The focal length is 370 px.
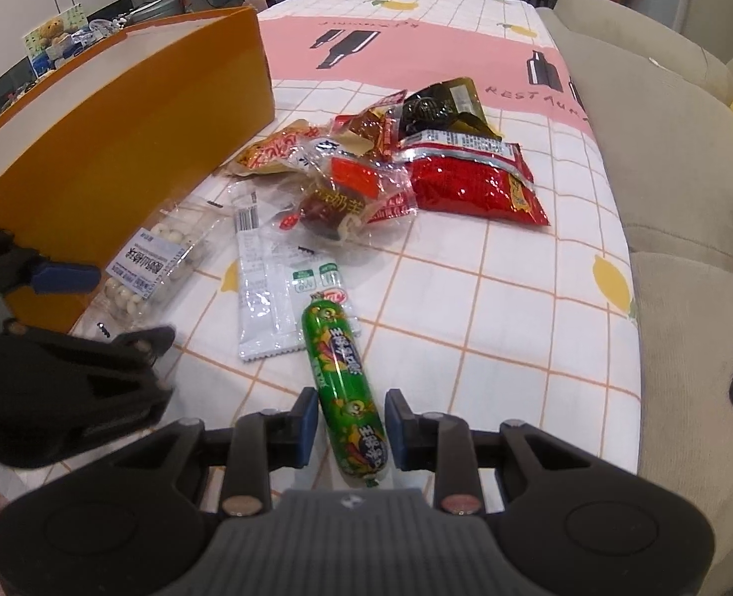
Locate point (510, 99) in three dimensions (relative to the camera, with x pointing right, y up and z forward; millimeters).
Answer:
(155, 213, 338)

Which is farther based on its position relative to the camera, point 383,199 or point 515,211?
point 515,211

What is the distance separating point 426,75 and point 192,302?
0.346 metres

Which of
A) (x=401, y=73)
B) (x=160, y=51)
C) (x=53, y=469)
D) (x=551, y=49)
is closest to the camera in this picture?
(x=53, y=469)

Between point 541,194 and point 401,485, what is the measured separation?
223 millimetres

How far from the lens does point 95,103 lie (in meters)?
0.155

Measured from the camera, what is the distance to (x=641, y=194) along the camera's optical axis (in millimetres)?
276

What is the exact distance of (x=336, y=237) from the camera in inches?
7.82

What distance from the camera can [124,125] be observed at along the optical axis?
181 mm

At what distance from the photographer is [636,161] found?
0.985 ft

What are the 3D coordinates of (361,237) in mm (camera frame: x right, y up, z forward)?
(-3, 37, 229)

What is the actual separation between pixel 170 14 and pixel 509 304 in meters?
1.912

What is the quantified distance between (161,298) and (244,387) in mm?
79

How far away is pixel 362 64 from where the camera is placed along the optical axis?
1.262ft

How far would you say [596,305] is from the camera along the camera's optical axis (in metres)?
0.199

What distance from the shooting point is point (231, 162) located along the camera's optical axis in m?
0.278

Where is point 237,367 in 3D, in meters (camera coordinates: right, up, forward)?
(-0.068, -0.036, 0.187)

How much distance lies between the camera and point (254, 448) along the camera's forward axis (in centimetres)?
7.5

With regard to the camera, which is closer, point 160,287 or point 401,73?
point 160,287

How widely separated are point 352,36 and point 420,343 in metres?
0.490

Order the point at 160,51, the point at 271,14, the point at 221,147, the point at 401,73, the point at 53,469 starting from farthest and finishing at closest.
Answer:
the point at 271,14
the point at 401,73
the point at 221,147
the point at 160,51
the point at 53,469

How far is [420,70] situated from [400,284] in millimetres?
307
